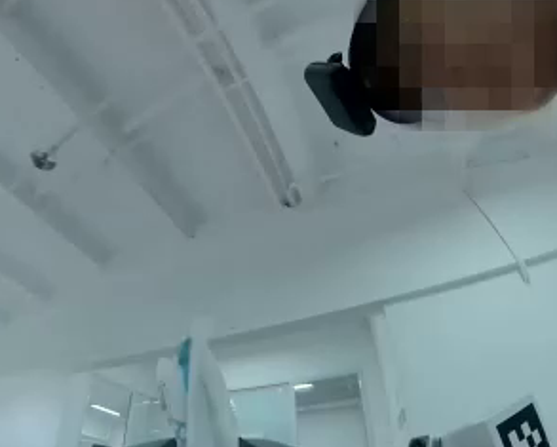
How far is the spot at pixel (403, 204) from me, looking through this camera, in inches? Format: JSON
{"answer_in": 117.2}
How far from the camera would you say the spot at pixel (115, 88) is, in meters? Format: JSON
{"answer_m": 2.578}
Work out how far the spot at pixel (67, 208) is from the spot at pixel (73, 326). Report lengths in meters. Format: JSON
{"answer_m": 1.791}
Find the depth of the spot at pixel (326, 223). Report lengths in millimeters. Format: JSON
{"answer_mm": 3121}
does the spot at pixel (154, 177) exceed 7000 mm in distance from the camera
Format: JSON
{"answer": false}
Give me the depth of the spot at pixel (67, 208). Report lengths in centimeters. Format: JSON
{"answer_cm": 333.2}
